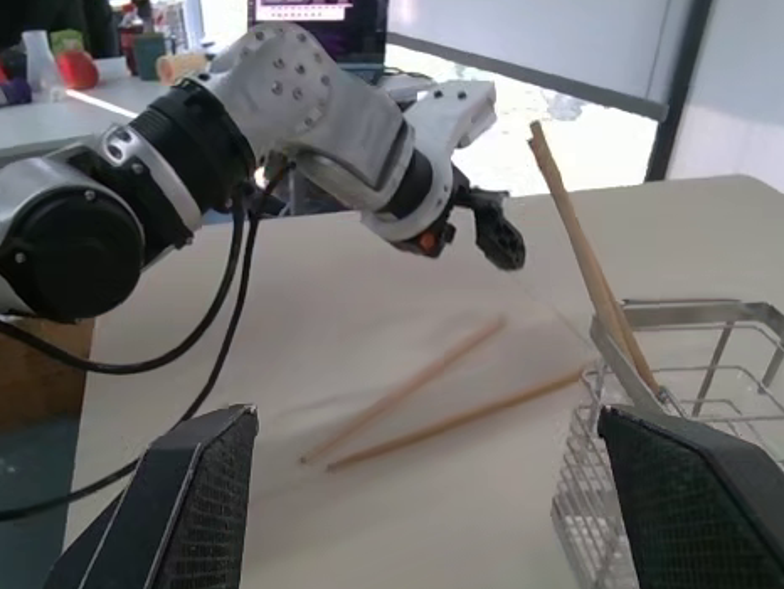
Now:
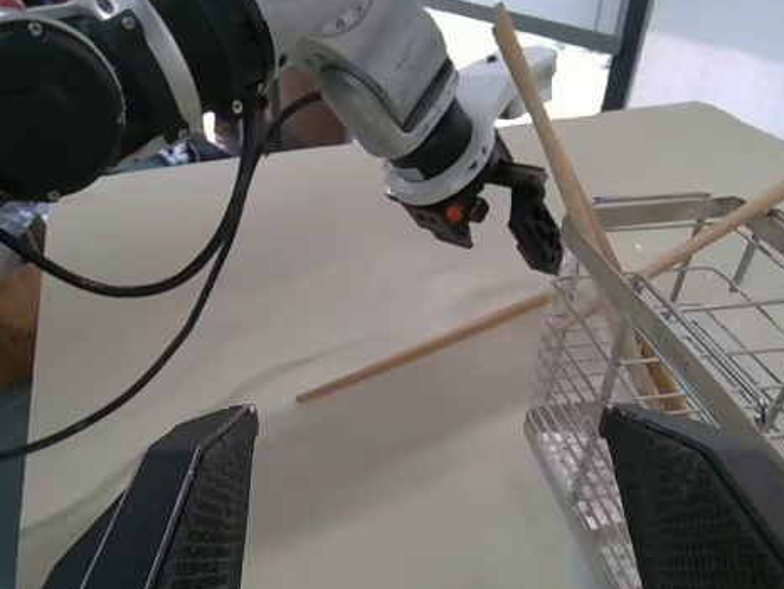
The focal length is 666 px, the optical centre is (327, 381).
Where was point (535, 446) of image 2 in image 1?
[561, 532]
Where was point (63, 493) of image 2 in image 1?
hidden
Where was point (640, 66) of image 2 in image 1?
[683, 135]
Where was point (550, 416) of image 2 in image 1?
[575, 501]
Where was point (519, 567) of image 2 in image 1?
out of view
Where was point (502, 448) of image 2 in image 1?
[527, 529]
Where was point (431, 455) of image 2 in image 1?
[457, 532]
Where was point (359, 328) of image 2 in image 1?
[392, 398]
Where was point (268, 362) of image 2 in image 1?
[303, 428]
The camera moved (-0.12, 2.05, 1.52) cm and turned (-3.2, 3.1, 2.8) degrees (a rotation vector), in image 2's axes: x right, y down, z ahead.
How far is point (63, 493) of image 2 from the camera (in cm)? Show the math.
In image 1: hidden, so can't triangulate
Depth: about 35.2 cm
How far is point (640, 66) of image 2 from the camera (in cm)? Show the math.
In image 1: (683, 135)
Lens distortion: small
Corrected for the turn = (683, 135) rotated by (3.2, -3.1, -2.8) degrees = (632, 83)
Shift in y = 83 - 66 = 17 px
Pixels from centre = 83 - 381 = -298 px
Depth = (focal length * move down - pixels from centre * move ahead) / shift = (666 * 2.05 - (-298) * 1.52) / 17 = (1365.3 - (-452.96)) / 17 = 1818.26 / 17 = 107.0 cm
